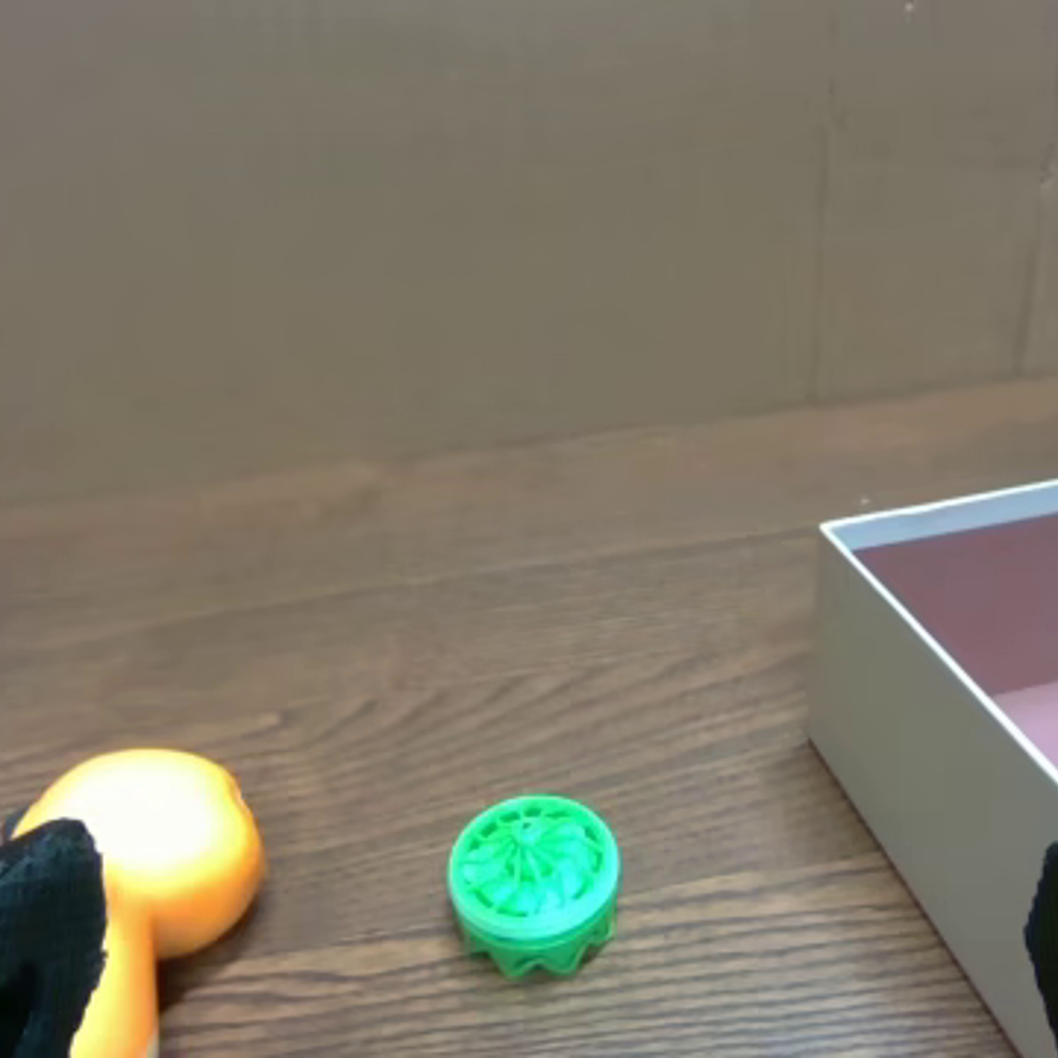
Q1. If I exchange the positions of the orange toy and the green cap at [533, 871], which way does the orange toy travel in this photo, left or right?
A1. Right.

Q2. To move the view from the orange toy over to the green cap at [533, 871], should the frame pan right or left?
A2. Right.

